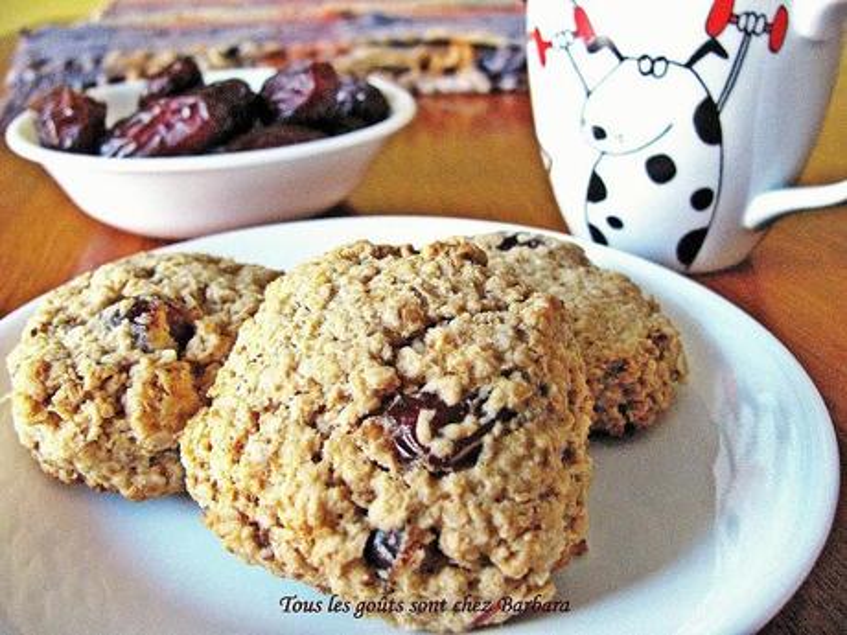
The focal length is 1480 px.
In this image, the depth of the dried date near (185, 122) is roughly 421 mm.
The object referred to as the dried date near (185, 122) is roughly 46 mm long.
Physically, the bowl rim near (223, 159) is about 116 mm in length.
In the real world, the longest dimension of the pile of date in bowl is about 102 mm.
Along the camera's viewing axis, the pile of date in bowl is 423 mm out.
